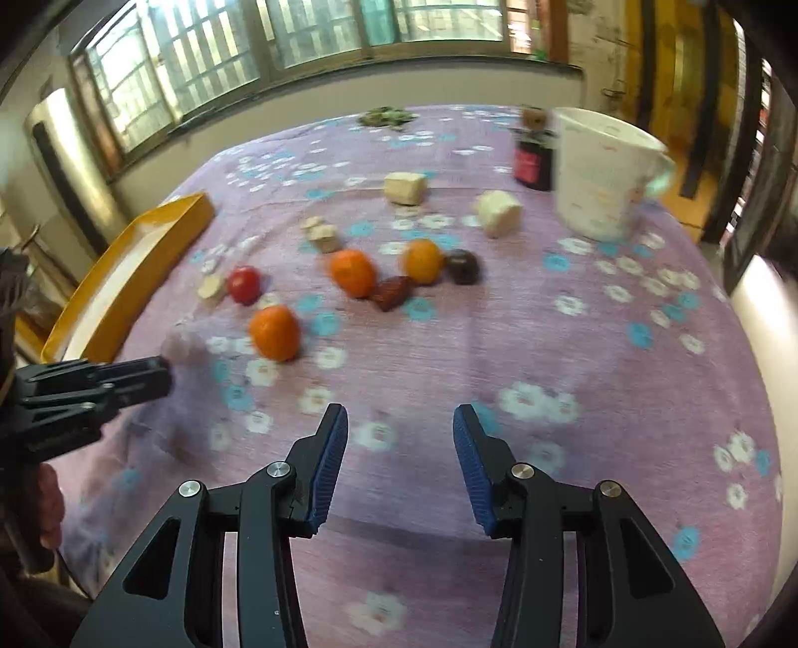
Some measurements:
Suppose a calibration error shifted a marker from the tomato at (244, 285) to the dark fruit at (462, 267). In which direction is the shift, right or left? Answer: Right.
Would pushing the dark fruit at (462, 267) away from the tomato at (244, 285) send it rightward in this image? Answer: Yes.
